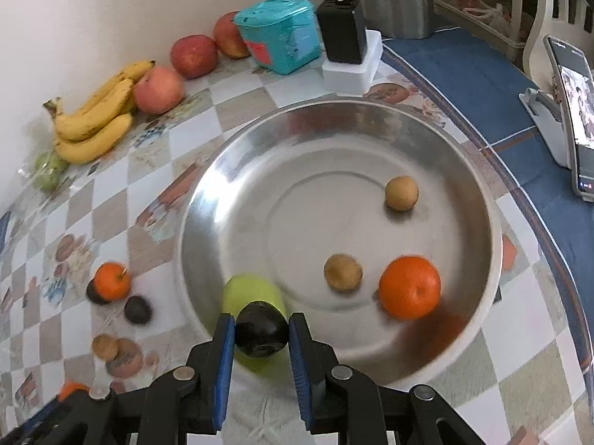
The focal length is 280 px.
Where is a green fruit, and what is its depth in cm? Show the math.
Location: (243, 289)
Opposite edges: (223, 296), (281, 295)
Size in pixels = √((281 - 223)² + (296 - 295)²) = 58 px
Physical size ≈ 3.7 cm
Depth = focal length · physical size / size in pixels = 280 · 3.7 / 58 = 17.9 cm
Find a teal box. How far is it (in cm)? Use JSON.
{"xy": [278, 30], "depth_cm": 22.9}
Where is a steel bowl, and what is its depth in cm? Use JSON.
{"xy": [293, 192], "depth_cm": 22.2}
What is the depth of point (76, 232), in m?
0.314
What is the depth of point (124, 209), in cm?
29.0
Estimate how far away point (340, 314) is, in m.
0.176
